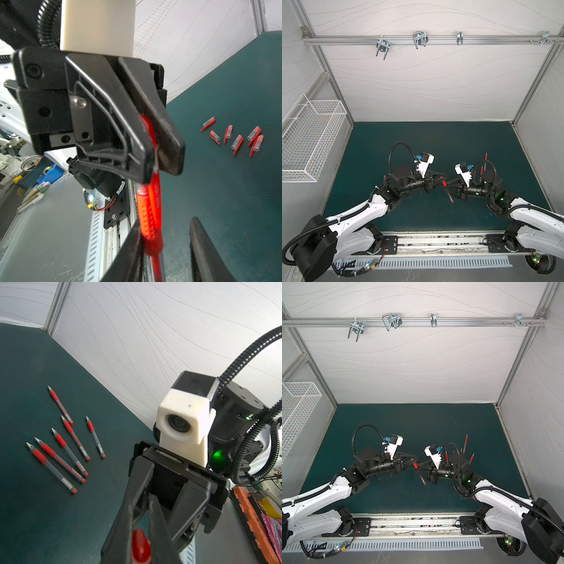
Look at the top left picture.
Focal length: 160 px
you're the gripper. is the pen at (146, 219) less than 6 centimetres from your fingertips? Yes
